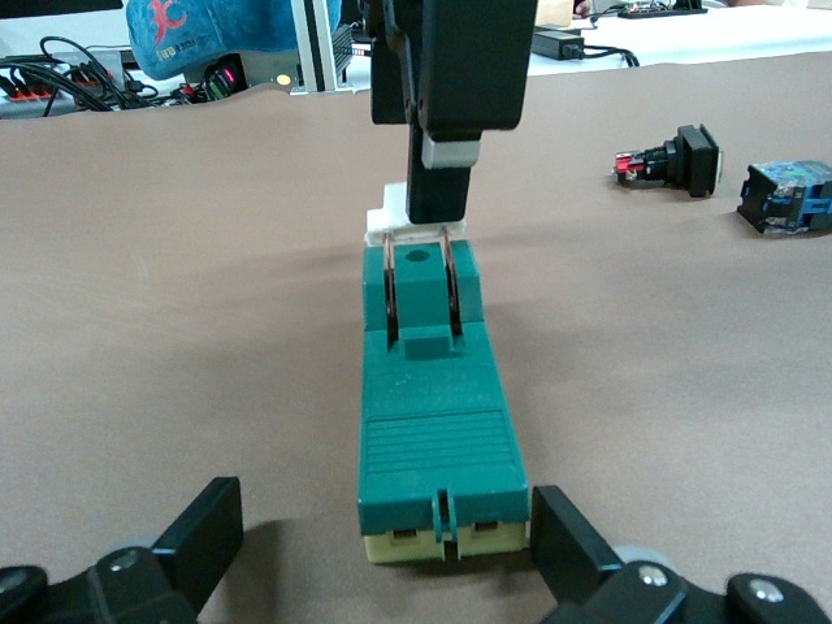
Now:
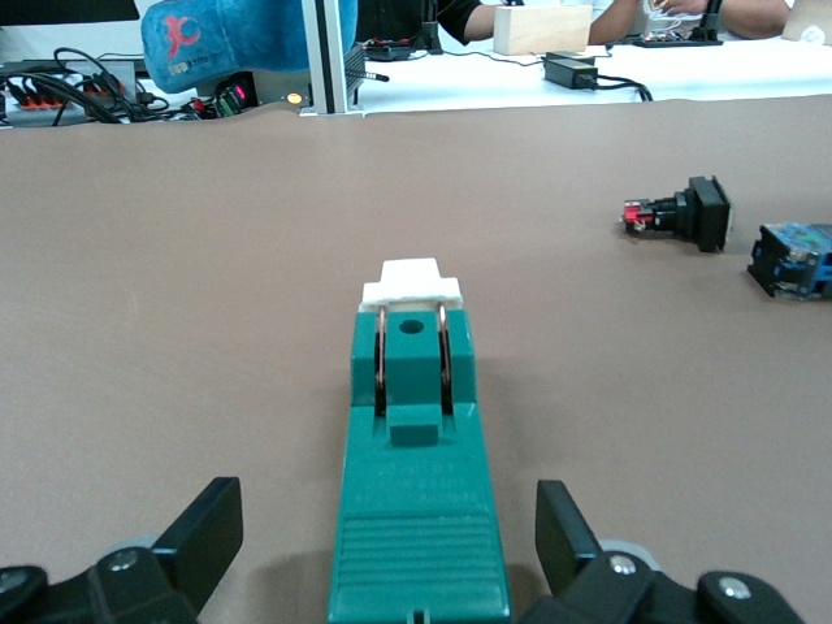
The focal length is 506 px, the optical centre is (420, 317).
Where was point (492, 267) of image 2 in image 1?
[489, 219]
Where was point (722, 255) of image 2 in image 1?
[712, 199]
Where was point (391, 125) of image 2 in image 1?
hidden
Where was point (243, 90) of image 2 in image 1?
[232, 73]
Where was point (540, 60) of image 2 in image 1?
hidden
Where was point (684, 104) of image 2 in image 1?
[670, 68]
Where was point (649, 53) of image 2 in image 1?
[634, 24]
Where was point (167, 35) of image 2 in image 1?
[153, 20]
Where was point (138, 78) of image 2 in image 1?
[126, 68]
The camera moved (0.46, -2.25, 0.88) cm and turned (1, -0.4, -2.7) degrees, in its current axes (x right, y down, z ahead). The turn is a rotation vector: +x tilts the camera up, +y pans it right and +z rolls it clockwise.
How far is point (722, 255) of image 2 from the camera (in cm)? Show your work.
In image 1: (712, 199)
Lens distortion: small
Corrected for the turn = (712, 199) rotated by (-1, 0.4, 2.7) degrees = (721, 222)
Disparity in y = 222 - 255 = -33 px
Pixels from centre = 222 - 317 = -95 px
Depth = (focal length * move down - pixels from centre * move ahead) / disparity = (506 * (-2.25) - (-95) * 0.88) / (-33) = (-1138.5 - (-83.6)) / (-33) = -1054.9 / (-33) = 32.0 cm
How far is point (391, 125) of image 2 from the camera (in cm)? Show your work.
In image 1: hidden, so can't triangulate
Estimated depth ≈ 59.3 cm
